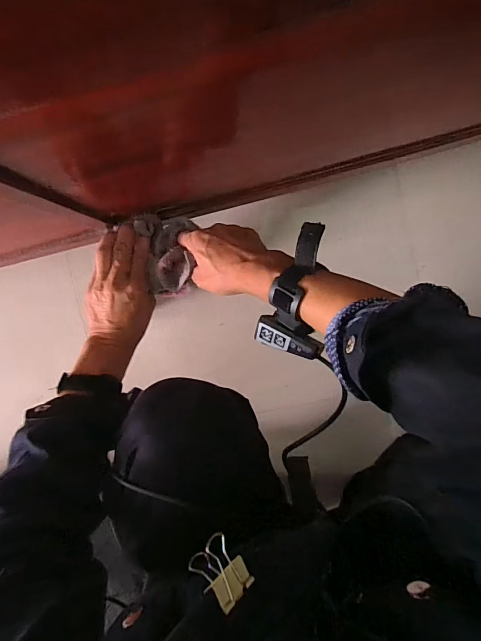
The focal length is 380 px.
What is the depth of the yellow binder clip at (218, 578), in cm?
21.7
